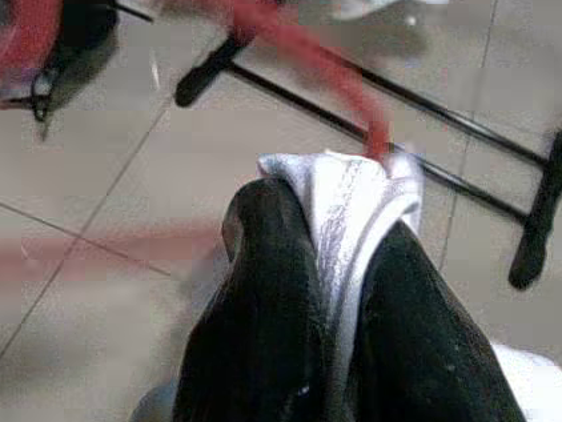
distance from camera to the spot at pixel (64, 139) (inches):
35
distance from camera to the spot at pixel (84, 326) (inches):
30
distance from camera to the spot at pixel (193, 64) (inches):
39
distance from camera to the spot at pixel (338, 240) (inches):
3
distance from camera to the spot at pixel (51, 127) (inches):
35
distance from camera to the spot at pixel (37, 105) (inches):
35
